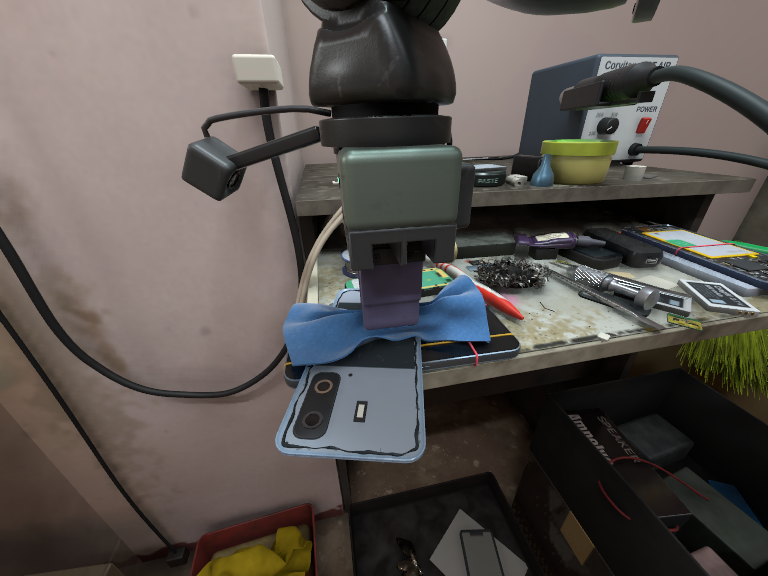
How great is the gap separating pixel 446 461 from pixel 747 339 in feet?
2.145

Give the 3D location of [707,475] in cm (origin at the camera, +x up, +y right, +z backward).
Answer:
(-33.0, 56.9, -52.4)

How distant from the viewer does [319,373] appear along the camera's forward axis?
183 millimetres

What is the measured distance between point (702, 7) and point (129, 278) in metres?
1.242

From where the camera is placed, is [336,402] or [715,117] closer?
[336,402]

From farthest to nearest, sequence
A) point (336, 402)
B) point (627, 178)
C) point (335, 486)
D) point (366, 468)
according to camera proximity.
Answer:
1. point (366, 468)
2. point (335, 486)
3. point (627, 178)
4. point (336, 402)

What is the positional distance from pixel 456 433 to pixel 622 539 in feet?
1.539

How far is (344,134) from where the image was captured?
0.136 metres

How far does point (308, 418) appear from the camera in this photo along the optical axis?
0.155 metres

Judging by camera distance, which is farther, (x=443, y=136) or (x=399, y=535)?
(x=399, y=535)

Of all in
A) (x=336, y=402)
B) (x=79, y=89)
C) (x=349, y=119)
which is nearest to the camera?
(x=349, y=119)

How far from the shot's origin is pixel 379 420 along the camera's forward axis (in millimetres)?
153

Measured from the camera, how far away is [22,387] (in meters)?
0.381

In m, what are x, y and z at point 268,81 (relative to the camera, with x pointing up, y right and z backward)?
(0.173, -0.097, -0.249)

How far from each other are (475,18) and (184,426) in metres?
0.917

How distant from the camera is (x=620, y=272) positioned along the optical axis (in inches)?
12.76

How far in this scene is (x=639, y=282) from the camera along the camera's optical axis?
286mm

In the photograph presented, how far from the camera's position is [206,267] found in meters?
0.358

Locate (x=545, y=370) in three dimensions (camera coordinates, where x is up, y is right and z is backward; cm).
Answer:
(-16.1, 31.5, -58.1)

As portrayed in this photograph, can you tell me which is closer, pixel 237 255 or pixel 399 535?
pixel 237 255

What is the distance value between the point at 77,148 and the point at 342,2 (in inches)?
12.67

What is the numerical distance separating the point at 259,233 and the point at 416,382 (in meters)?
0.271

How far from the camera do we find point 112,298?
353 millimetres
